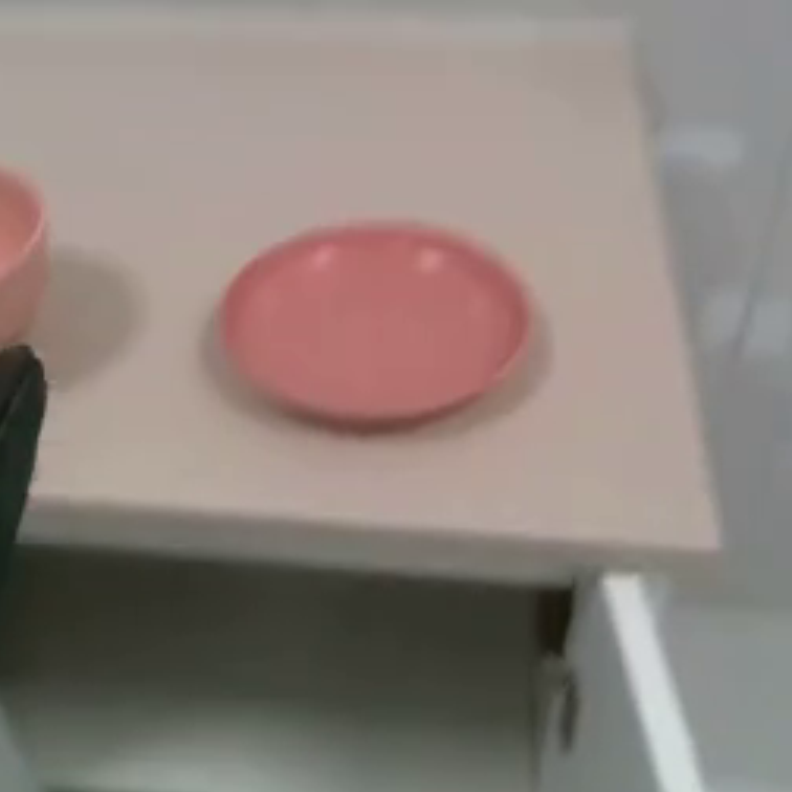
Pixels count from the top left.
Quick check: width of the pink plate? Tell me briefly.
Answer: 16.8cm, roughly.
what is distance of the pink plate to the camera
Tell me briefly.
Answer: Its depth is about 59.5cm.
